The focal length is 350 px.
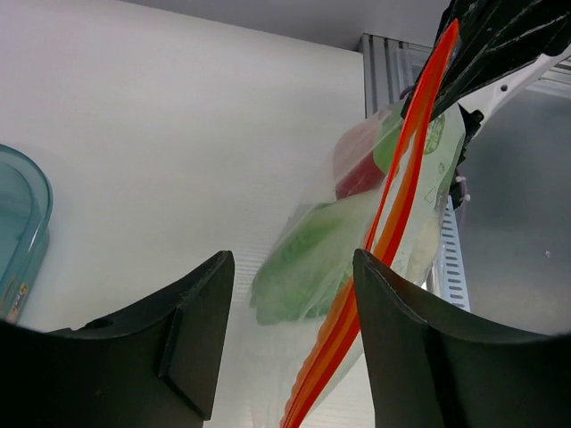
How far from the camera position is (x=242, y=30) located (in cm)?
58.9

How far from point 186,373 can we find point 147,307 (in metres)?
0.02

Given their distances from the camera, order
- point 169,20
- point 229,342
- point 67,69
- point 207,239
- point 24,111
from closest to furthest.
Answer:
point 229,342
point 207,239
point 24,111
point 67,69
point 169,20

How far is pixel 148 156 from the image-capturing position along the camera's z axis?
17.66 inches

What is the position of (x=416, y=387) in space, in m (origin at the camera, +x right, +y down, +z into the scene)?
(0.027, 0.036, 0.073)

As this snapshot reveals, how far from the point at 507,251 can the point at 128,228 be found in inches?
19.91

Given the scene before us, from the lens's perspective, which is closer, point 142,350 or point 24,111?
point 142,350

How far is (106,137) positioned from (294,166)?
9.84 inches

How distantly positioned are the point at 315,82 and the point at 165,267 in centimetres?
37.2

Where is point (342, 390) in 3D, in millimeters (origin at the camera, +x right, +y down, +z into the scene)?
(56, 189, 372)

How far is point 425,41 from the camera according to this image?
65.3cm

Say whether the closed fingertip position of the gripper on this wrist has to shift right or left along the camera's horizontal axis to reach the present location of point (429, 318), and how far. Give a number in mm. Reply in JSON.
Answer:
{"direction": "right", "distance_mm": 30}

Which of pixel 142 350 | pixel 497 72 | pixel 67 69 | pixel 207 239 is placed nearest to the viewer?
pixel 142 350

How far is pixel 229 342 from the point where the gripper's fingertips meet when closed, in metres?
0.26

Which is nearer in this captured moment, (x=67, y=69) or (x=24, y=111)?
(x=24, y=111)

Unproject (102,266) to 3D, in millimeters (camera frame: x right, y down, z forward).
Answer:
(-206, 56, 379)

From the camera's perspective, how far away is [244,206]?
443mm

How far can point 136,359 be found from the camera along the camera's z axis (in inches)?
2.39

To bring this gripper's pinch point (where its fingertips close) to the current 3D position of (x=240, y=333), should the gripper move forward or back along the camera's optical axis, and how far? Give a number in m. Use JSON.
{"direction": "forward", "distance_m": 0.227}

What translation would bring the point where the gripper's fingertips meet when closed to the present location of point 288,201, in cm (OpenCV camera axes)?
(-0.3, -3.6, 31.0)

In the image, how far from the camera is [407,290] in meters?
0.10

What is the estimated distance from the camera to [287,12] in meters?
0.61

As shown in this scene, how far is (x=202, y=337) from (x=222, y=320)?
0.089 feet

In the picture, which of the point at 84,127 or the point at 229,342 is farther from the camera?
the point at 84,127

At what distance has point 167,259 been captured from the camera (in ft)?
1.30

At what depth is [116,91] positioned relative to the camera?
19.04 inches

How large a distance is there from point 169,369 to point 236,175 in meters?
0.40
